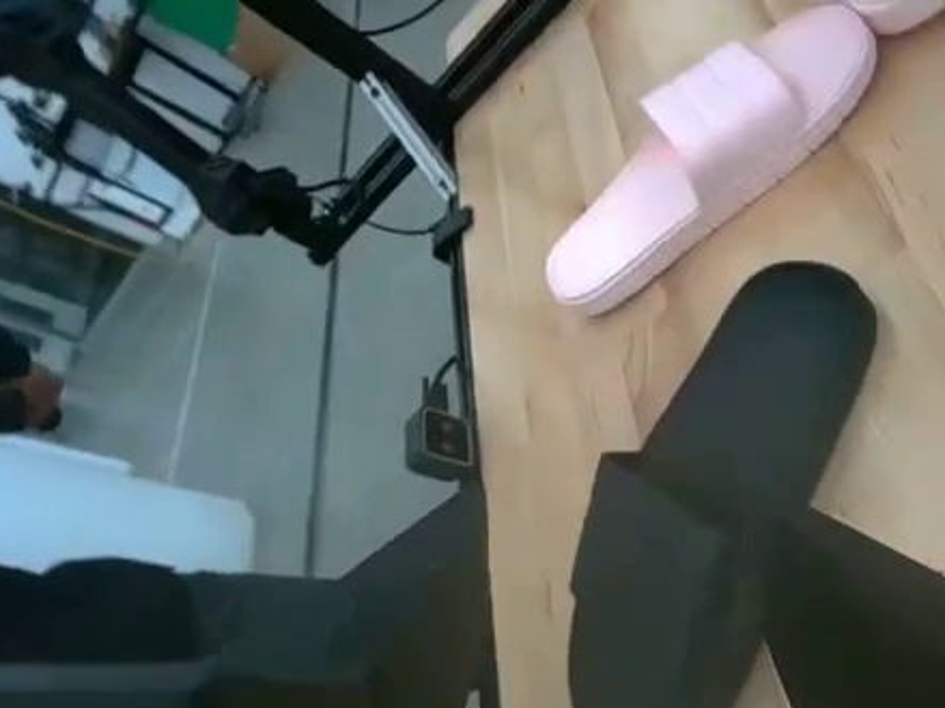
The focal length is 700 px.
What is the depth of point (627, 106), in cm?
57.2
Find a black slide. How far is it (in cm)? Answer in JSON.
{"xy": [692, 498], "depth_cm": 34.0}
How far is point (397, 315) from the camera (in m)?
2.702
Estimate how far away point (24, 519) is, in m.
2.301
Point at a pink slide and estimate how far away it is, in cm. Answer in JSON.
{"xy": [760, 104], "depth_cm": 39.6}
